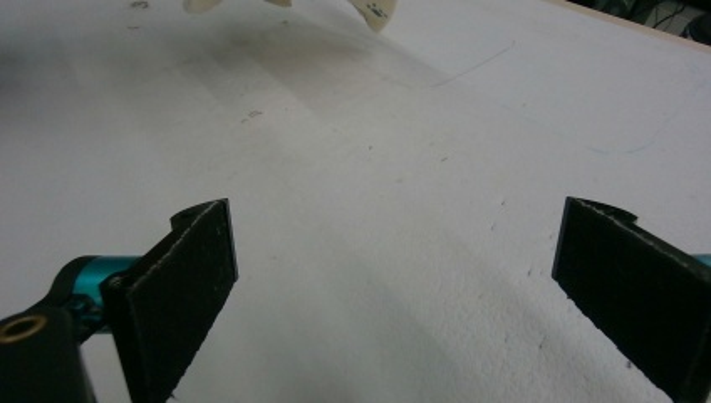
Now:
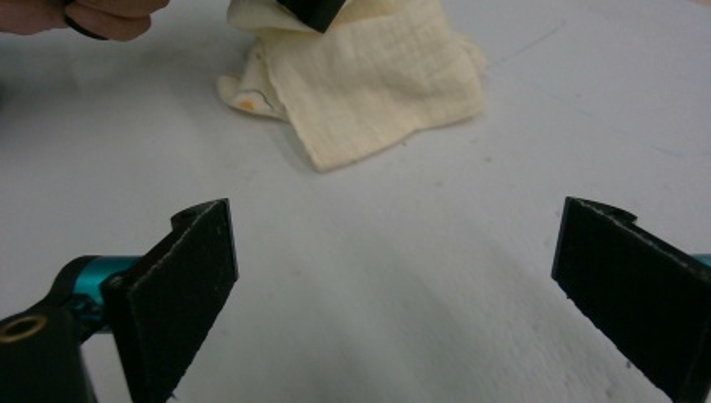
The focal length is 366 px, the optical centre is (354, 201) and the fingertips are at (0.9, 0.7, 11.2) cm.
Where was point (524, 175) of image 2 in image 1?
[475, 172]
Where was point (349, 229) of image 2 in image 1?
[320, 219]
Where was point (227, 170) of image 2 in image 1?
[210, 172]
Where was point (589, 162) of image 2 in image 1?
[533, 160]
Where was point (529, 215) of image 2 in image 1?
[479, 205]
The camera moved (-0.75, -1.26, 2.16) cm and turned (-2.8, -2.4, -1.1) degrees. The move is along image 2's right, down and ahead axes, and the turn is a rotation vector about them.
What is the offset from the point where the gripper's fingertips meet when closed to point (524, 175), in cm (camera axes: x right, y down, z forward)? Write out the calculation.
In image 1: (475, 172)
Lens distortion: small
Corrected for the turn = (475, 172) rotated by (2.8, 2.4, 1.1) degrees = (494, 156)
Parallax in x = 494 - 524 = -30 px
Pixels from centre = 494 - 354 = 140 px
Depth = (focal length * move right - pixels from centre * move ahead) / parallax = (366 * (-0.75) - 140 * 2.16) / (-30) = (-274.5 - 302.4) / (-30) = -576.9 / (-30) = 19.2 cm
Right of the camera = (x - centre x) * depth / focal length = (524 - 354) * 19.2 / 366 = 8.9 cm
Down from the camera = (y - centre y) * depth / focal length = (175 - 201) * 19.2 / 366 = -1.4 cm
From the fingertips = (right, down, depth) - fingertips = (8.9, -1.4, 19.2) - (0.9, 0.7, 11.2) = (8.0, -2.1, 8.0) cm
Is that point where the fingertips would close? no
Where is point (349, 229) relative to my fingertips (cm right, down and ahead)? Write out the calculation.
In image 1: (320, 219)
Lens distortion: small
Corrected for the turn = (320, 219) rotated by (2.8, 2.4, 1.1) degrees = (335, 201)
Parallax in y = 201 - 229 = -28 px
Pixels from centre = 201 - 201 = 0 px
Depth = (focal length * move down - pixels from centre * move ahead) / parallax = (366 * (-1.26) - 0 * 2.16) / (-28) = (-461.16 - 0) / (-28) = -461.16 / (-28) = 16.5 cm
Right of the camera = (x - centre x) * depth / focal length = (349 - 354) * 16.5 / 366 = -0.2 cm
Down from the camera = (y - centre y) * depth / focal length = (229 - 201) * 16.5 / 366 = 1.3 cm
From the fingertips = (right, down, depth) - fingertips = (-0.2, 1.3, 16.5) - (0.9, 0.7, 11.2) = (-1.1, 0.6, 5.3) cm
Is that point where the fingertips would close? no
